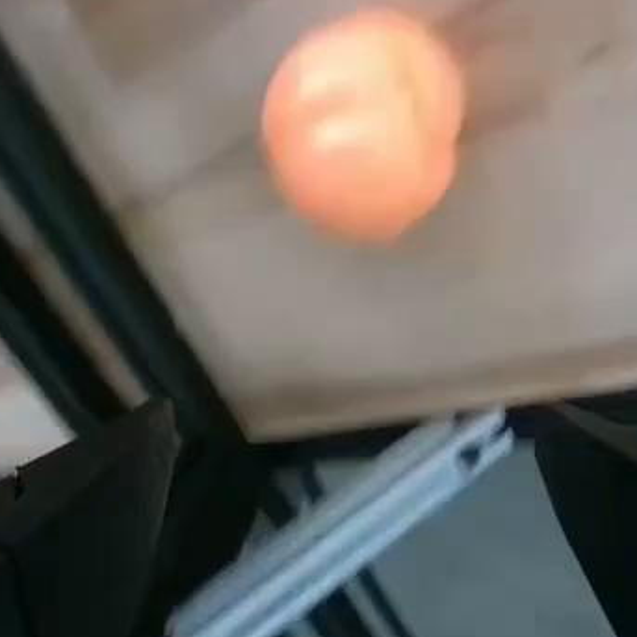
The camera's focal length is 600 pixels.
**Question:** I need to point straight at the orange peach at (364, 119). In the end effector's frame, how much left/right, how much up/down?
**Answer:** 0.2 in right, then 2.0 in up.

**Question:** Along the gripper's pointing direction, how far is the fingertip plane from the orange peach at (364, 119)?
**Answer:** 2.2 in forward.

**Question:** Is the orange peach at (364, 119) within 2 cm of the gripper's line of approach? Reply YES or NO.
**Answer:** NO

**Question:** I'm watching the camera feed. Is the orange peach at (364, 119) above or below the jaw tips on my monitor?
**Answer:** Above.

